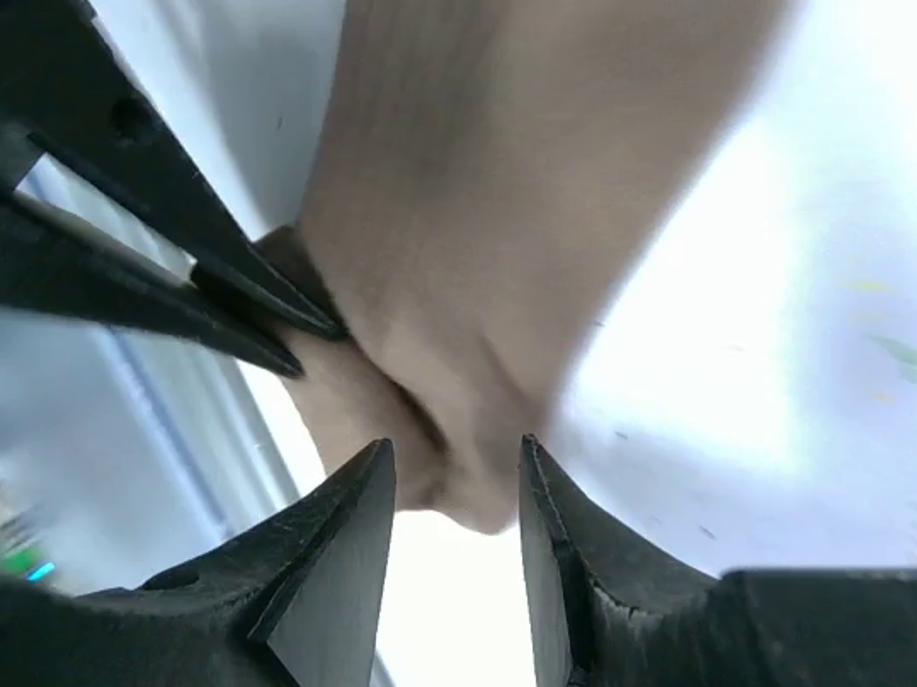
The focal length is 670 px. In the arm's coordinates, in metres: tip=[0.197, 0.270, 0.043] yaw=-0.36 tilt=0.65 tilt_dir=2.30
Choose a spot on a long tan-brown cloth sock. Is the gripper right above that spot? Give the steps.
Long tan-brown cloth sock: pixel (526, 116)
Going straight down, the gripper lands at: (528, 387)
Gap right in the picture ≈ -0.003 m
Gap up in the picture ≈ 0.066 m
Picture right, in the arm's axes = (cos(yaw), sin(yaw)) = (cos(-0.36), sin(-0.36)) = (0.936, -0.352)
Picture up, in the arm's axes = (-sin(yaw), cos(yaw)) = (0.352, 0.936)
Move = gap right × picture right + gap up × picture up = -0.003 × (0.936, -0.352) + 0.066 × (0.352, 0.936) = (0.020, 0.063) m
Goal = tip + move = (0.197, 0.270) + (0.020, 0.063) = (0.217, 0.333) m
Distance to move = √(0.020² + 0.063²) = 0.066 m
Lined up (within 0.02 m)? 0.066 ≥ 0.02, so no
